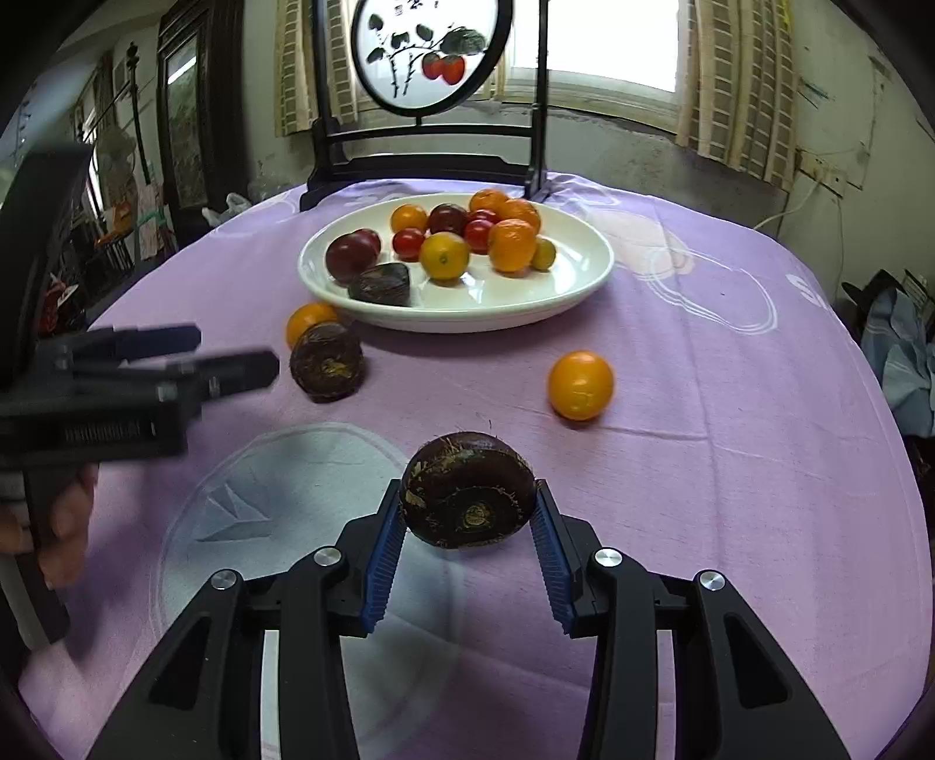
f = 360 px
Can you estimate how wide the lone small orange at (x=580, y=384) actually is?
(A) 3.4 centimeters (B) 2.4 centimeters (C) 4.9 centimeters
(A) 3.4 centimeters
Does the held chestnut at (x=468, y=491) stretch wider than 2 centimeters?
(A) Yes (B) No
(A) Yes
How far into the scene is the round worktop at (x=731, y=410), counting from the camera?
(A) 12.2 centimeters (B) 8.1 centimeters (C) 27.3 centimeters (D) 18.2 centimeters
(D) 18.2 centimeters
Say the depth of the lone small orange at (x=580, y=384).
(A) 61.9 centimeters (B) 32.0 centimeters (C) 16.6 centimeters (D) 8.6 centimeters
(C) 16.6 centimeters
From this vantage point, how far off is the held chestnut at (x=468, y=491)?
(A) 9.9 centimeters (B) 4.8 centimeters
(A) 9.9 centimeters
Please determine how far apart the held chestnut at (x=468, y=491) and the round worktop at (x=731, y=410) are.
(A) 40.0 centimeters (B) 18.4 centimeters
(B) 18.4 centimeters
